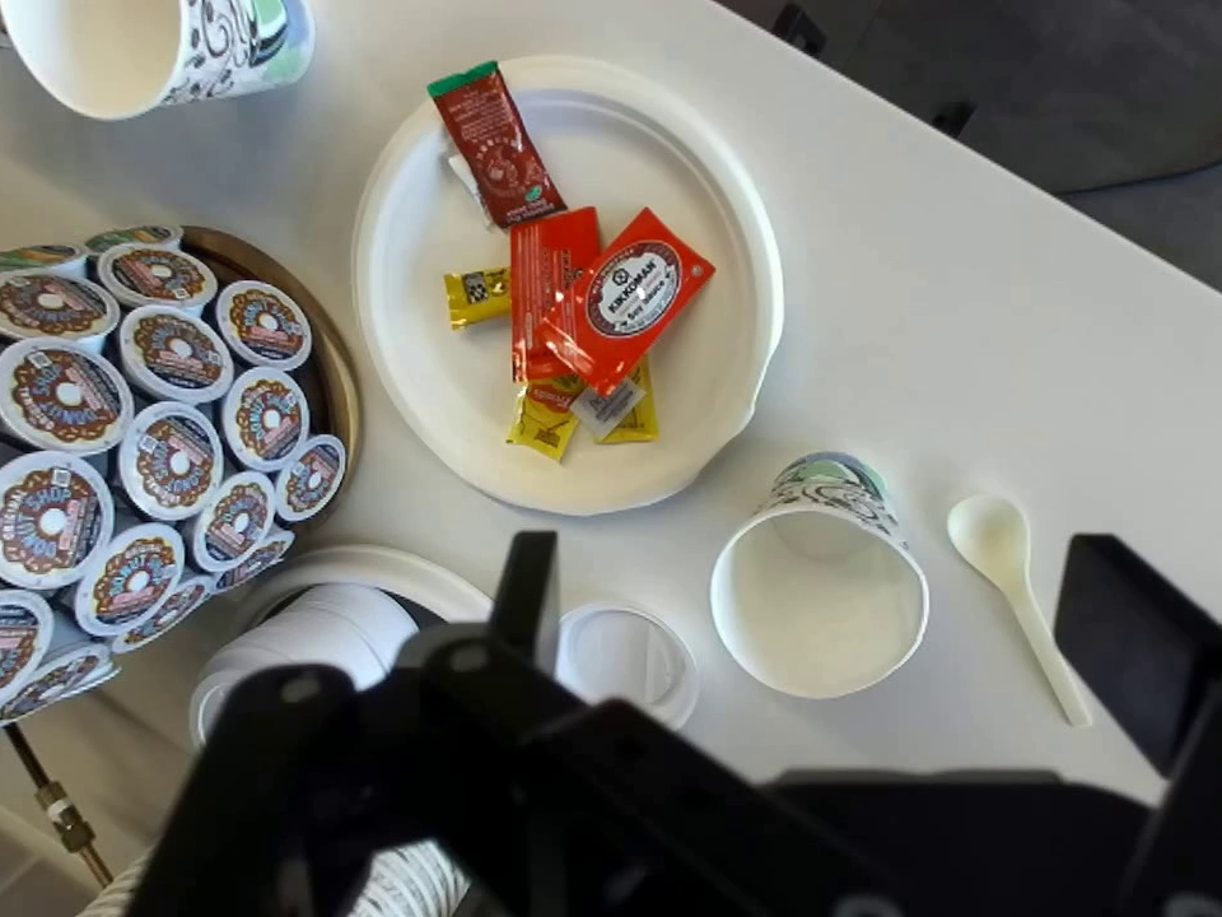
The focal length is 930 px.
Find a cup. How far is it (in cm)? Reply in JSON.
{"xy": [122, 55], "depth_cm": 39.6}
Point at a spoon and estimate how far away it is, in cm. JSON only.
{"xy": [983, 520], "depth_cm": 46.0}
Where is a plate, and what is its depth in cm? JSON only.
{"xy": [632, 150], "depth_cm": 44.7}
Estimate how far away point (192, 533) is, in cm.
41.0
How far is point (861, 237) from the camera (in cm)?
43.4
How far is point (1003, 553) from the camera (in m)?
0.461
